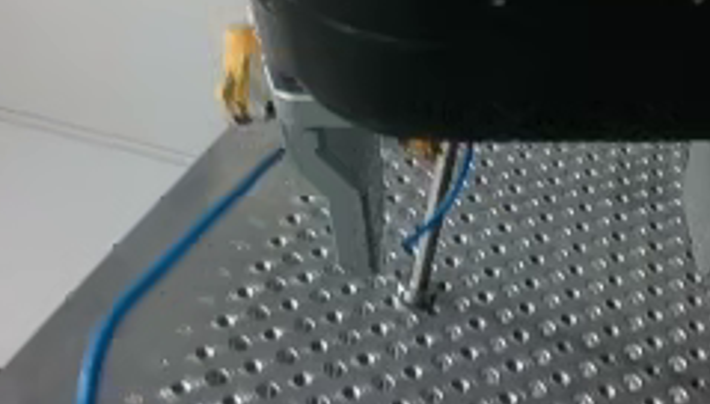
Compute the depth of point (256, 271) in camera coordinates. about 410 mm
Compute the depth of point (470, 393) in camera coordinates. about 363 mm
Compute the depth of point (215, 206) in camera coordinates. about 442 mm
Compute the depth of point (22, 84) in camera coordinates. about 1673 mm
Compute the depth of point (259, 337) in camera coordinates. about 375 mm
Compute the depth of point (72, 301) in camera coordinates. about 381 mm
